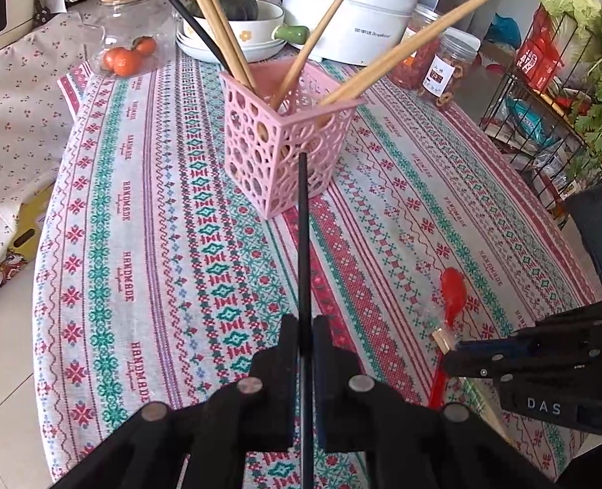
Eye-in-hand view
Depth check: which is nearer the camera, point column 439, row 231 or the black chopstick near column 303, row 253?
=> That's the black chopstick near column 303, row 253.
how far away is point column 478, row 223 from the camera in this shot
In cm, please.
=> Maybe 29.5cm.
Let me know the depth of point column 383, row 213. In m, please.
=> Approximately 0.275m.
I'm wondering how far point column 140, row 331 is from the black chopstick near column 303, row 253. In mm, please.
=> Roughly 126mm in a straight line.
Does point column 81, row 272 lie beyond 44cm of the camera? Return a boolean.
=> False
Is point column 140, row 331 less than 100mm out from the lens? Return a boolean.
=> False
